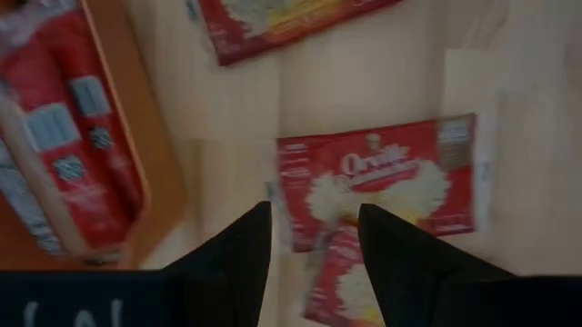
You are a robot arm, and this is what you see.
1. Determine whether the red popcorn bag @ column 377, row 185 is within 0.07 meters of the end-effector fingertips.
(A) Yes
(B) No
B
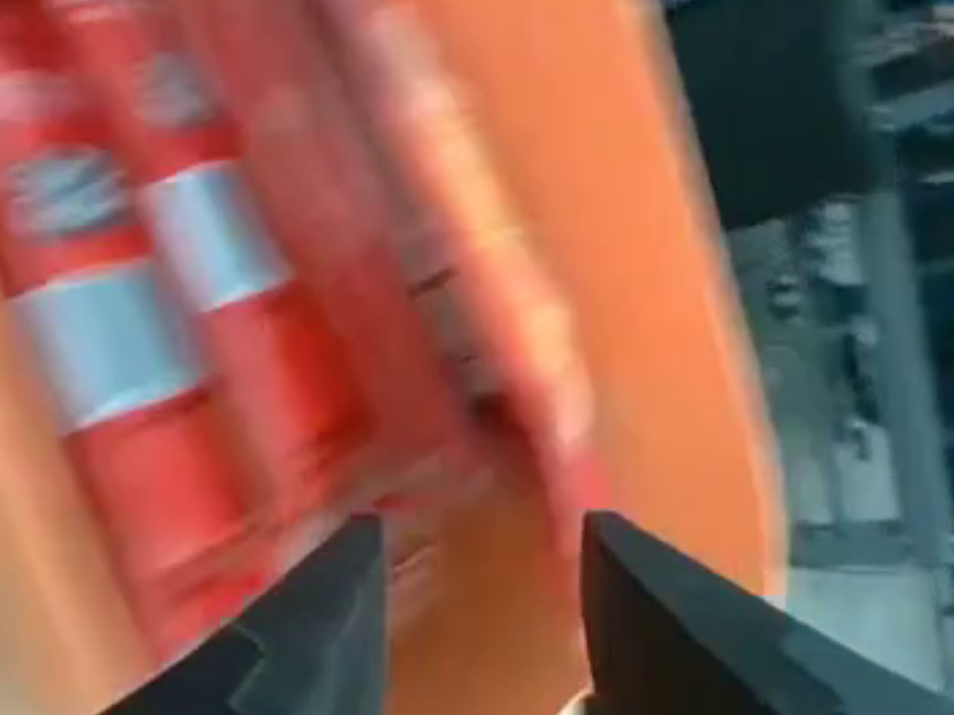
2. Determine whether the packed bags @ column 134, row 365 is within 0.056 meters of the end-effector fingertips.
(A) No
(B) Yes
A
